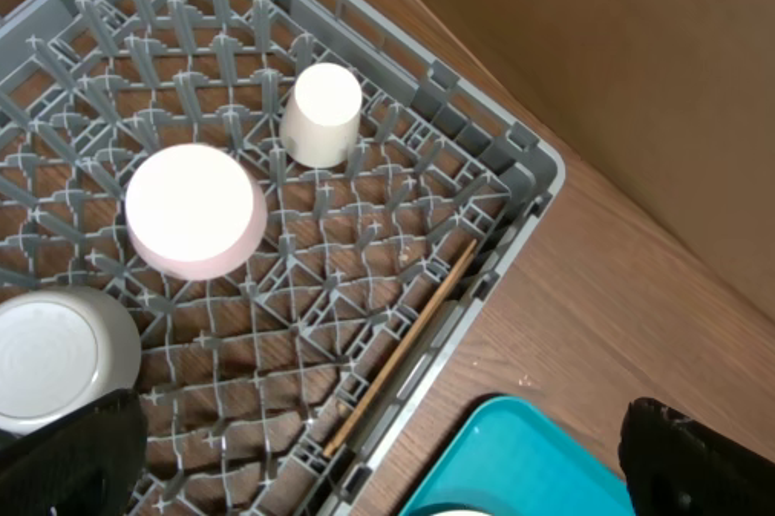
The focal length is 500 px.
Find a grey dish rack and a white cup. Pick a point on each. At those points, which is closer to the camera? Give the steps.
Grey dish rack: pixel (147, 57), depth ≈ 48.0 cm
White cup: pixel (195, 199), depth ≈ 40.0 cm
Compare the depths: 40.0 < 48.0
Closer: white cup
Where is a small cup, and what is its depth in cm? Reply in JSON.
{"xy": [52, 352], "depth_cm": 35.2}
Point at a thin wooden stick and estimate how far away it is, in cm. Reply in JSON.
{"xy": [457, 270], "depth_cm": 50.8}
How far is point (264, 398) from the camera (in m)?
0.451
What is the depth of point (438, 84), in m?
0.486
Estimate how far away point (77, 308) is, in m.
0.363
